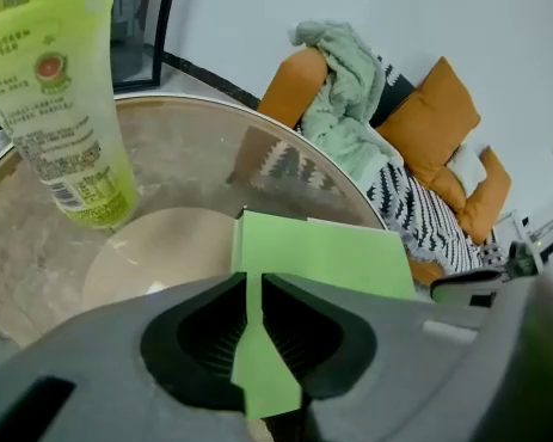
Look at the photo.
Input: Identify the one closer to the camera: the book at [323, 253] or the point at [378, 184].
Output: The book at [323, 253]
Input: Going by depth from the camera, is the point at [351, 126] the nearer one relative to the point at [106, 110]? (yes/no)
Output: No
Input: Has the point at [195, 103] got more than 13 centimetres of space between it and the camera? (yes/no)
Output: Yes
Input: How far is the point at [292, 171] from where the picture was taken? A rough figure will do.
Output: 26 centimetres
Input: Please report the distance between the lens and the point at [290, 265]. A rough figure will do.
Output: 15 centimetres
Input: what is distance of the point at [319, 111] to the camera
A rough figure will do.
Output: 41 centimetres
